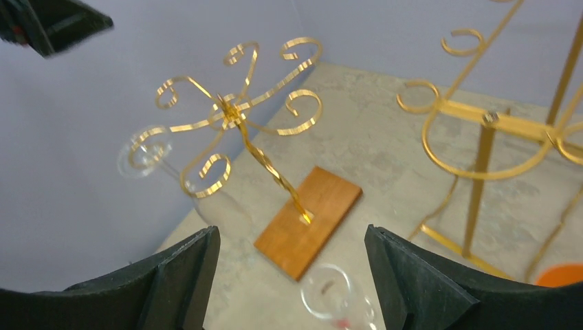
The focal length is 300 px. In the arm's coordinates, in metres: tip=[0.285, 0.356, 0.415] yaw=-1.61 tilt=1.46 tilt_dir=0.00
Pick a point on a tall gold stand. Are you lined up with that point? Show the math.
Tall gold stand: pixel (549, 133)
Where the gripper would land if lowered vertically: below the picture
Gap right in the picture: about 0.153 m
Gap up in the picture: about 0.065 m
Picture right, in the arm's axes = (cos(yaw), sin(yaw)) = (cos(-1.61), sin(-1.61)) = (-0.039, -0.999)
Picture up, in the arm's axes = (-sin(yaw), cos(yaw)) = (0.999, -0.039)
Move = gap right * picture right + gap up * picture up = 0.153 * (-0.039, -0.999) + 0.065 * (0.999, -0.039) = (0.059, -0.155) m
Goal = tip + move = (0.285, 0.356) + (0.059, -0.155) = (0.344, 0.201) m
Distance to move = sqrt(0.059^2 + (-0.155)^2) = 0.166 m
Lined up (within 0.02 m)? 0.166 >= 0.02, so no
